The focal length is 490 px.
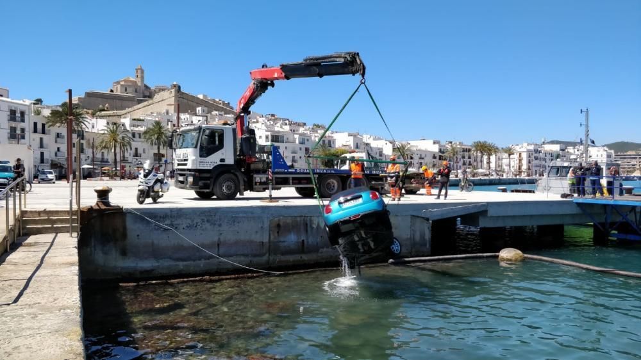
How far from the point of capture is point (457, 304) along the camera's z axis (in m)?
11.4

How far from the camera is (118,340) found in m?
8.70

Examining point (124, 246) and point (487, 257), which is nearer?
point (124, 246)

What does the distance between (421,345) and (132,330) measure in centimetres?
538

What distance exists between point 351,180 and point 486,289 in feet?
23.8

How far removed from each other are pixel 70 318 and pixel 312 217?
997 centimetres

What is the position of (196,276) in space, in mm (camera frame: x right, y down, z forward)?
(-3454, 2687, 13617)

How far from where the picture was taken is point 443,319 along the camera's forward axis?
1027 cm

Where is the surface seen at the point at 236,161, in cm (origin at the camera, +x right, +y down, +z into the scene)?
(-313, -70, 1817)

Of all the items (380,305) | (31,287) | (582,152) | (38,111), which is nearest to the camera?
(31,287)

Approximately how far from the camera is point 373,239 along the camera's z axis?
11.4 metres

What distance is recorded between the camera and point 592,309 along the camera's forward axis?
1102cm

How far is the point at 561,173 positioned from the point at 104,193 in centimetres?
2652

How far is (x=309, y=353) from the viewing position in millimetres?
8352

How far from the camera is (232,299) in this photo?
11500 mm

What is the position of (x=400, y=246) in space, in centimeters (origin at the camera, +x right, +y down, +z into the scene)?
(276, 230, 1677)

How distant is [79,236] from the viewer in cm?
1170

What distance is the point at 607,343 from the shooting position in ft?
29.2

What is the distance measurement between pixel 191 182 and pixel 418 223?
319 inches

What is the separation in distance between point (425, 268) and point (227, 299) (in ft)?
21.8

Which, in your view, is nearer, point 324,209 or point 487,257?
point 324,209

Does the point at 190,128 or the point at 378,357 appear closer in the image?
the point at 378,357

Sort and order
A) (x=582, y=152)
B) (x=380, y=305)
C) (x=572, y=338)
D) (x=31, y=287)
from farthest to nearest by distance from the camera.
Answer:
(x=582, y=152) > (x=380, y=305) > (x=572, y=338) > (x=31, y=287)
